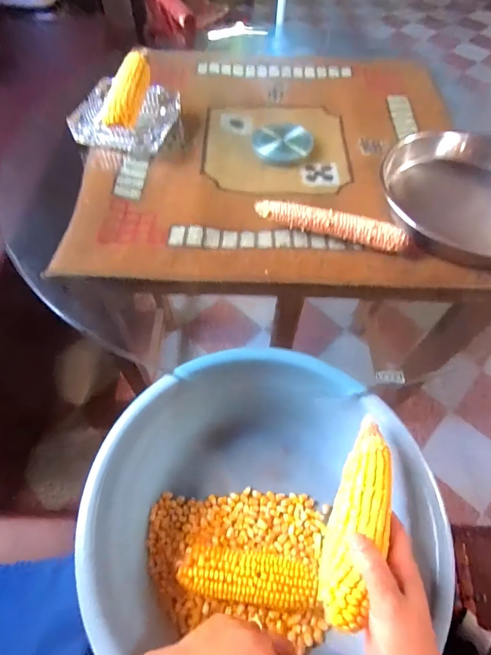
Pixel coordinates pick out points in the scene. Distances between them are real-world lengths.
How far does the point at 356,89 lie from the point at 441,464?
95.3 centimetres

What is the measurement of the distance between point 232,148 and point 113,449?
52.9 cm

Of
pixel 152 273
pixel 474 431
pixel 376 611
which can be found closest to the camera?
pixel 376 611

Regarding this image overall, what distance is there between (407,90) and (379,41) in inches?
68.02

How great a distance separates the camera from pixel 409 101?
0.739 metres

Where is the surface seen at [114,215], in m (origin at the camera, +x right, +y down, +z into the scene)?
(-0.196, -0.168, 0.554)

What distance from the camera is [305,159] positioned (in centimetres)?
65.7

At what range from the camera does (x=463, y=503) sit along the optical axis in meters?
0.878

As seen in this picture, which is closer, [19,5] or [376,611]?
[376,611]

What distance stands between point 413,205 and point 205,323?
0.732 metres

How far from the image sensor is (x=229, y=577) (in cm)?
37.8

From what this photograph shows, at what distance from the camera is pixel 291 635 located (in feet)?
1.285

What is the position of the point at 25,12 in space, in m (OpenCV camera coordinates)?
(-0.792, -1.131, 1.328)

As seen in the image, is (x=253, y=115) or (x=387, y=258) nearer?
(x=387, y=258)

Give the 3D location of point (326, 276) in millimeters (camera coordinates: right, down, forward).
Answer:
(112, -71, 512)

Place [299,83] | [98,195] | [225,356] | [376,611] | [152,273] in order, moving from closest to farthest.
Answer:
[376,611]
[225,356]
[152,273]
[98,195]
[299,83]

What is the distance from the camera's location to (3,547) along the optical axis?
0.549m

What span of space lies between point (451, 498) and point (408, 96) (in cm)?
87.8

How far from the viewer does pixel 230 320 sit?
3.979 feet

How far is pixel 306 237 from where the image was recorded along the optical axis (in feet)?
1.785

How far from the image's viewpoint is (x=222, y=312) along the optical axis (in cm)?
119.7

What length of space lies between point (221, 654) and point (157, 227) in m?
0.493

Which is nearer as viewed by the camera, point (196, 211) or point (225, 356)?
point (225, 356)
